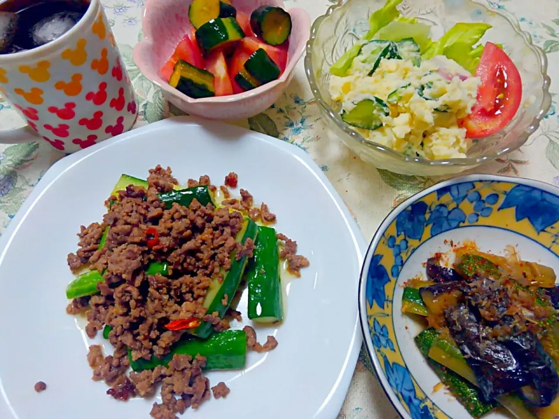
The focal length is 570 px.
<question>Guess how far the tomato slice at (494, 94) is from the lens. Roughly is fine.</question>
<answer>35 centimetres</answer>
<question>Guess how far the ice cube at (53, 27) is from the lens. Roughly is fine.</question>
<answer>33 centimetres</answer>
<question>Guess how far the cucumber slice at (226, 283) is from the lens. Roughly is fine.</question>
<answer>32 centimetres</answer>
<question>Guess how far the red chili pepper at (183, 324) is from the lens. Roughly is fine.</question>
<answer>30 centimetres</answer>
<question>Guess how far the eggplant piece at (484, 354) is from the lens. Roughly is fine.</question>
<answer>28 centimetres</answer>
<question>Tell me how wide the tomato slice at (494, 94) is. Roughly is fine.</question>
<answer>3 centimetres</answer>
